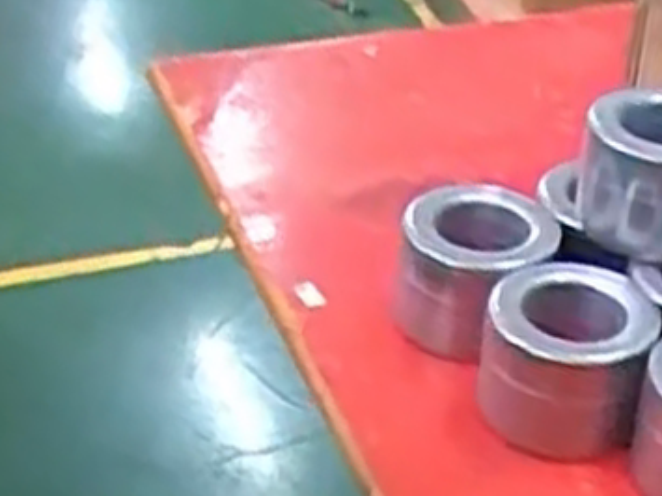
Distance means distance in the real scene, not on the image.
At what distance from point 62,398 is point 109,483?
6.42 inches

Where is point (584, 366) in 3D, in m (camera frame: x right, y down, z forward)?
(0.099, 0.046, 0.515)

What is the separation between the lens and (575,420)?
525 millimetres

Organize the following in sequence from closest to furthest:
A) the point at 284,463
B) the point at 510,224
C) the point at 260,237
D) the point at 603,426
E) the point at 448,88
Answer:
1. the point at 603,426
2. the point at 510,224
3. the point at 260,237
4. the point at 448,88
5. the point at 284,463

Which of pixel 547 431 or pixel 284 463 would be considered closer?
pixel 547 431

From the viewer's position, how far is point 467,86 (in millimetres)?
823

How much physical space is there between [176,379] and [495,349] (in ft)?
4.231

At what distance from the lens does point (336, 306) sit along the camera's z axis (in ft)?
2.055

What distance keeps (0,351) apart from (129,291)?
0.190 metres

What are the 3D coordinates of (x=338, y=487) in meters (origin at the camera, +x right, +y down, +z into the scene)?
(0.009, 0.286, 1.600)

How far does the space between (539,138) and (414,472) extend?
311mm

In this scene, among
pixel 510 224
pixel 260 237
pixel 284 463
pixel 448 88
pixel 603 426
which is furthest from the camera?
pixel 284 463

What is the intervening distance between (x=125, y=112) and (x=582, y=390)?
243.9 cm

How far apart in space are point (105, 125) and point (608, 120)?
2428 millimetres

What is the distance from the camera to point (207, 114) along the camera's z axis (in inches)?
30.96

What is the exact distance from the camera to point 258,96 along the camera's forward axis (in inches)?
31.63

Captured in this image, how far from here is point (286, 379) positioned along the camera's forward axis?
69.06 inches

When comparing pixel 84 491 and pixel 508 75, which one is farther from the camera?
pixel 84 491

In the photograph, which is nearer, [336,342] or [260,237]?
[336,342]

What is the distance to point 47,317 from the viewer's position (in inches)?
74.90

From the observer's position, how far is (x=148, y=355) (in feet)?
6.029

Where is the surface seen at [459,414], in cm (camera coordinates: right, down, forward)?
(5.5, 7.1, 56.6)

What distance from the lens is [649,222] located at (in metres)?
0.601
